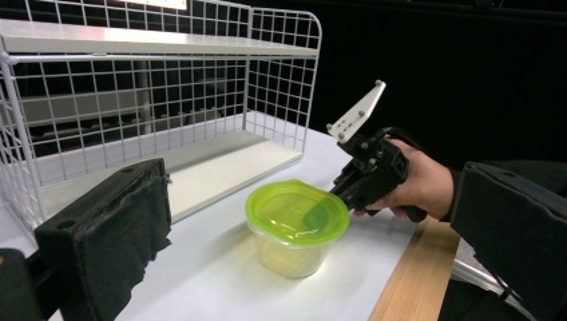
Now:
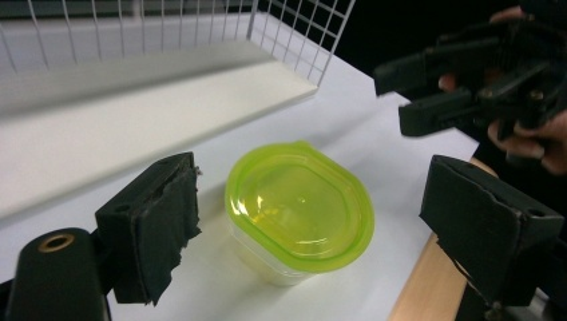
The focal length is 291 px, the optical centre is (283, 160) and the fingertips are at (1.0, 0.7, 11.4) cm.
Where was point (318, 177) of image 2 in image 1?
[308, 198]
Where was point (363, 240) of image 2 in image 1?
[343, 224]
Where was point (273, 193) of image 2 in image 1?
[278, 211]
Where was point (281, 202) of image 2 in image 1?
[284, 215]
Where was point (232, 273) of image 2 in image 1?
[258, 274]
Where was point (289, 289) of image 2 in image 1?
[303, 280]
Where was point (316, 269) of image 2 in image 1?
[315, 243]
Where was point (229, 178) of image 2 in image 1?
[245, 207]
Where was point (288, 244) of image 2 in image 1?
[292, 233]
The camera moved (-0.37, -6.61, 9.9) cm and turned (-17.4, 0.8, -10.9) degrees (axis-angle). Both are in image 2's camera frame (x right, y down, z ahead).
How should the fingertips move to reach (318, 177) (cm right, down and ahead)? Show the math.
Match in image 1: (308, 198)
Lens distortion: small
Without the rotation = (308, 198) rotated by (17.4, -0.8, 10.9) degrees = (305, 113)
Disparity in y = 113 - 177 = -64 px
Pixels from centre = 113 - 160 = -47 px
Depth = (focal length · move down - pixels from centre · move ahead) / disparity = (291 · (-6.61) - (-47) · 9.9) / (-64) = (-1923.51 - (-465.3)) / (-64) = -1458.21 / (-64) = 22.8 cm
Right of the camera = (x - centre x) · depth / focal length = (318 - 283) · 22.8 / 291 = 2.7 cm
Down from the camera = (y - centre y) · depth / focal length = (177 - 160) · 22.8 / 291 = 1.3 cm
From the fingertips = (right, down, depth) - fingertips = (2.7, 1.3, 22.8) - (1.0, 0.7, 11.4) = (1.7, 0.6, 11.4) cm
Between the fingers? no
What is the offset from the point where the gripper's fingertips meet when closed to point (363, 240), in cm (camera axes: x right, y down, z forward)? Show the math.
Match in image 1: (343, 224)
Lens distortion: small
Without the rotation = (343, 224) rotated by (17.4, -0.8, 10.9) degrees = (333, 145)
Disparity in y = 145 - 240 = -95 px
Pixels from centre = 145 - 160 = -15 px
Depth = (focal length · move down - pixels from centre · move ahead) / disparity = (291 · (-6.61) - (-15) · 9.9) / (-95) = (-1923.51 - (-148.5)) / (-95) = -1775.01 / (-95) = 18.7 cm
Right of the camera = (x - centre x) · depth / focal length = (363 - 283) · 18.7 / 291 = 5.1 cm
Down from the camera = (y - centre y) · depth / focal length = (240 - 160) · 18.7 / 291 = 5.1 cm
From the fingertips = (right, down, depth) - fingertips = (5.1, 5.1, 18.7) - (1.0, 0.7, 11.4) = (4.1, 4.4, 7.3) cm
Between the fingers? no
